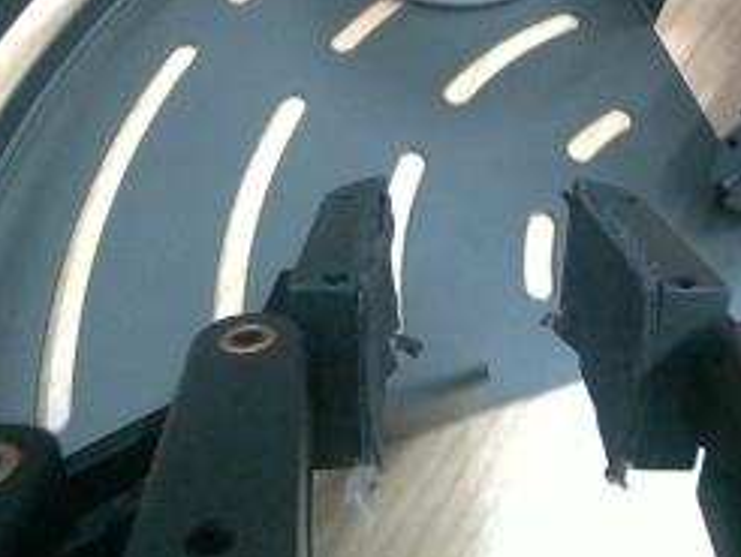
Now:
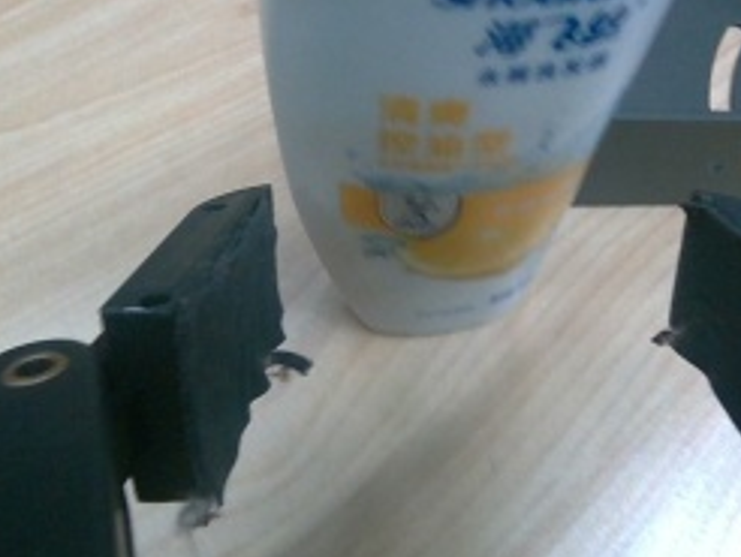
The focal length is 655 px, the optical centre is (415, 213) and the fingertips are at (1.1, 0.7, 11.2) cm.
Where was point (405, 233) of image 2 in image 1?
out of view
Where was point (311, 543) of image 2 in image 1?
out of view
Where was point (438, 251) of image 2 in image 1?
out of view
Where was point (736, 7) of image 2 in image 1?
[416, 118]
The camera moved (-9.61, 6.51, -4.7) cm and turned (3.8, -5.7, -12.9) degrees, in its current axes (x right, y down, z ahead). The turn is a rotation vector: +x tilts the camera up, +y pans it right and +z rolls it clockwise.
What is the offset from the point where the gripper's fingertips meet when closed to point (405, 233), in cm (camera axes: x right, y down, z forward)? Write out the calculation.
Match in image 1: out of view, so can't triangulate
Estimated depth ≈ 12.1 cm
Right of the camera = (x - centre x) × depth / focal length = (405 - 415) × 12.1 / 655 = -0.2 cm
Down from the camera = (y - centre y) × depth / focal length = (233 - 213) × 12.1 / 655 = 0.4 cm
From the fingertips = (right, down, depth) - fingertips = (-0.2, 0.4, 12.1) - (1.1, 0.7, 11.2) = (-1.3, -0.3, 0.9) cm
Would closing now pinch that exact spot? maybe
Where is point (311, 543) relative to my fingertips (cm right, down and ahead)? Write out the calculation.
Match in image 1: out of view, so can't triangulate
Estimated depth ≈ 14.3 cm
Right of the camera = (x - centre x) × depth / focal length = (311 - 415) × 14.3 / 655 = -2.3 cm
Down from the camera = (y - centre y) × depth / focal length = (543 - 213) × 14.3 / 655 = 7.2 cm
From the fingertips = (right, down, depth) - fingertips = (-2.3, 7.2, 14.3) - (1.1, 0.7, 11.2) = (-3.4, 6.5, 3.1) cm
Would closing now pinch that exact spot? no
